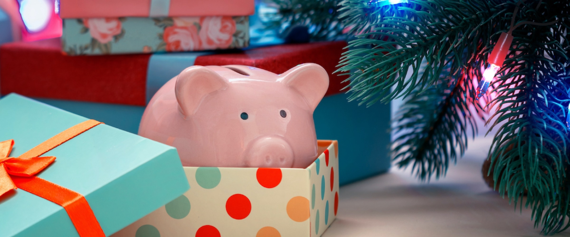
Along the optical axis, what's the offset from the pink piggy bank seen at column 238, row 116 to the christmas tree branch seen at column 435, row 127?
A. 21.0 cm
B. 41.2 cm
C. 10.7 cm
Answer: C. 10.7 cm
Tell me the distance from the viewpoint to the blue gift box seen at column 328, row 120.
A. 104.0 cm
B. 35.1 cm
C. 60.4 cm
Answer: C. 60.4 cm
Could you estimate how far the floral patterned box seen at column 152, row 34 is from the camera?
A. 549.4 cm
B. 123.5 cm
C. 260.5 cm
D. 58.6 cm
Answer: D. 58.6 cm
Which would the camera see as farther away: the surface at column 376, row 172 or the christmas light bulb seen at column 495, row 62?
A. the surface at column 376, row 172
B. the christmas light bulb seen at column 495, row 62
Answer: A. the surface at column 376, row 172
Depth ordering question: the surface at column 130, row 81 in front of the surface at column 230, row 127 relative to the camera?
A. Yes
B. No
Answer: B. No
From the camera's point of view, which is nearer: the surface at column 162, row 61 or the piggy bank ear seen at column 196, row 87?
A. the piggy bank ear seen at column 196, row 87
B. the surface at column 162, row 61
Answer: A. the piggy bank ear seen at column 196, row 87
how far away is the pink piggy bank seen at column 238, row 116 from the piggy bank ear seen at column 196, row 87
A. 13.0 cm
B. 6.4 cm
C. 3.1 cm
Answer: C. 3.1 cm
